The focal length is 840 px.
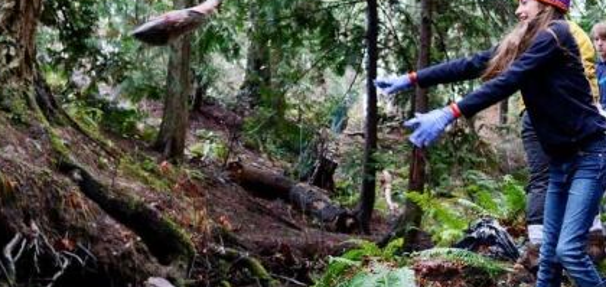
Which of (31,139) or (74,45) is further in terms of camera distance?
(74,45)

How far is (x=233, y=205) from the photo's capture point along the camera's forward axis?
12469mm

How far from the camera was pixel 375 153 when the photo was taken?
1143 cm

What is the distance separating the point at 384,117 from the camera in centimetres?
1271

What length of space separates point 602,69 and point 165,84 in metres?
8.51

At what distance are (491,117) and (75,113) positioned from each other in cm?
2257

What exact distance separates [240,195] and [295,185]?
1.08 meters

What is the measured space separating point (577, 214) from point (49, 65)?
401 inches

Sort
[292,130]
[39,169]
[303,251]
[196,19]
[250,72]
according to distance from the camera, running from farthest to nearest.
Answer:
[250,72], [292,130], [303,251], [39,169], [196,19]

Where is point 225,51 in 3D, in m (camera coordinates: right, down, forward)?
(-1.21, -1.45, 13.14)

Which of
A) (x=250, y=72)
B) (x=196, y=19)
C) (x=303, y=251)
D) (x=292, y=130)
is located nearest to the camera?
(x=196, y=19)

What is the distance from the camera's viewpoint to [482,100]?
421 centimetres

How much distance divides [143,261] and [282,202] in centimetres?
480

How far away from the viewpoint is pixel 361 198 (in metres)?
12.4

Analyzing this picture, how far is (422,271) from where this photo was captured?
718 centimetres

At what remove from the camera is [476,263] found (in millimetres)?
6159

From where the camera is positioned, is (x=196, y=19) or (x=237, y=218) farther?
(x=237, y=218)

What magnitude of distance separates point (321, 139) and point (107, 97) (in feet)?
13.7

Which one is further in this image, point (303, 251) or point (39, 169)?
point (303, 251)

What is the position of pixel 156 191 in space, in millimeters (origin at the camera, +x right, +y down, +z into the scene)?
(-1897, 617, 10952)

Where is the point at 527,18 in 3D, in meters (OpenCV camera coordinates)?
(1.24, -0.69, 4.54)

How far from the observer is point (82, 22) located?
12028 mm

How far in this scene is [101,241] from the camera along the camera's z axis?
8761mm
